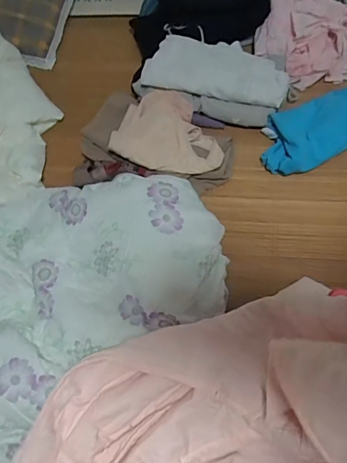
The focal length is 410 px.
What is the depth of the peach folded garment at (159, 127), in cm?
96.7
